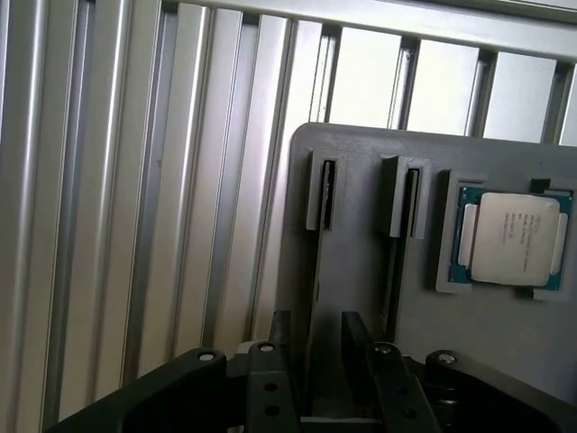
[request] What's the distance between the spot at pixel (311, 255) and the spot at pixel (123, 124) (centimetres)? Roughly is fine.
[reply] roughly 12 cm
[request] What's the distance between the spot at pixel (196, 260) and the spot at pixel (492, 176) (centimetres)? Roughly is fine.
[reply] roughly 15 cm
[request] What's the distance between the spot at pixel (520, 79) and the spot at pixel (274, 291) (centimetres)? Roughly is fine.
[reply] roughly 17 cm
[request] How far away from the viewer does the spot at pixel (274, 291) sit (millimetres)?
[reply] roughly 184 mm
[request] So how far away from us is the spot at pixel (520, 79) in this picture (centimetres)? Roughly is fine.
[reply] roughly 18 cm
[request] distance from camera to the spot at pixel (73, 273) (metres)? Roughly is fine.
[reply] roughly 0.18 m
